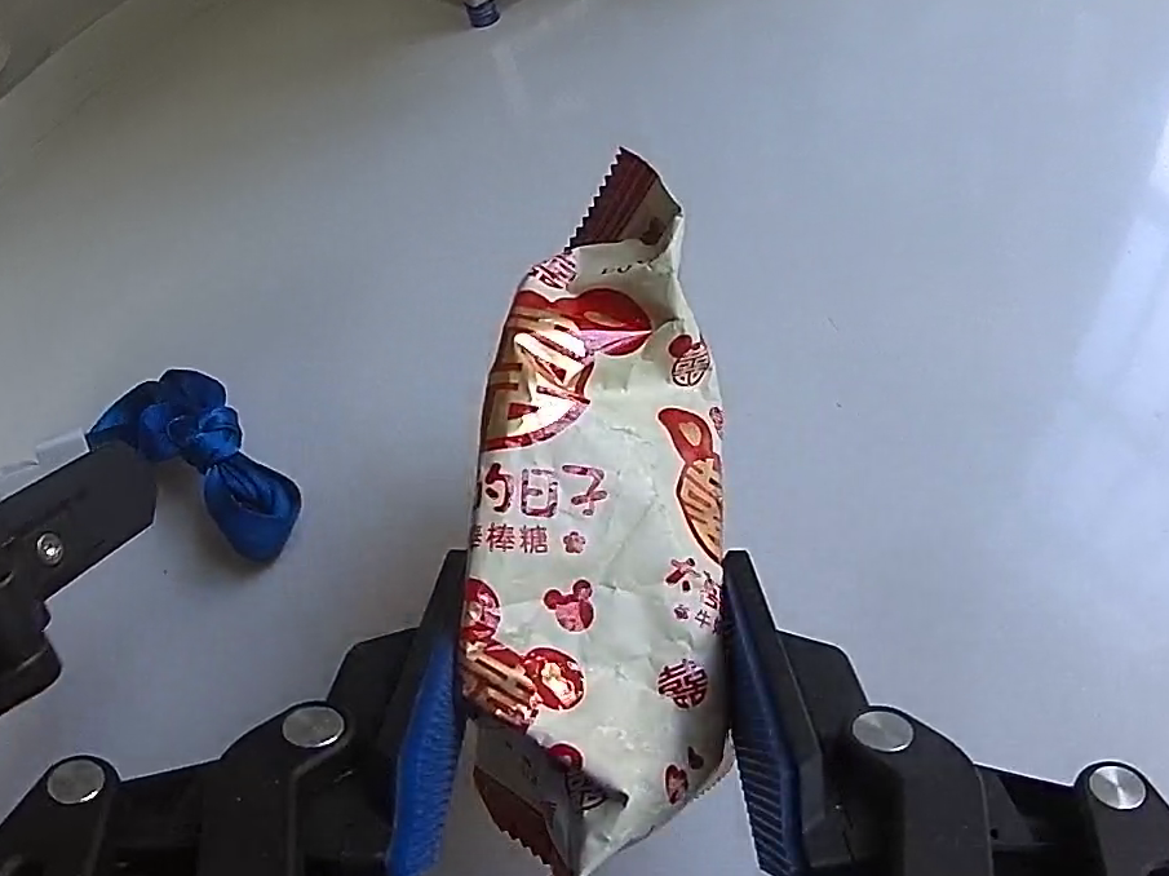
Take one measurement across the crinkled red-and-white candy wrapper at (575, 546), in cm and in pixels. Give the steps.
True size ≈ 3.5 cm
Opposite edges: (466, 550), (725, 541)
Apparent size = √((725 − 466)² + (550 − 541)²) = 259 px
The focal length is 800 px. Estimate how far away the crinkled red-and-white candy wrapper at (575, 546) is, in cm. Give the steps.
Distance from the camera = focal length × true size / apparent size = 800 × 3.5 / 259 = 10.8 cm
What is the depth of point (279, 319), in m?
0.23
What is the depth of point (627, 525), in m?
0.10
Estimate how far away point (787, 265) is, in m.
0.20
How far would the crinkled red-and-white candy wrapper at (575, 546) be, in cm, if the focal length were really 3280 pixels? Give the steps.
Distance from the camera = focal length × true size / apparent size = 3280 × 3.5 / 259 = 44.3 cm
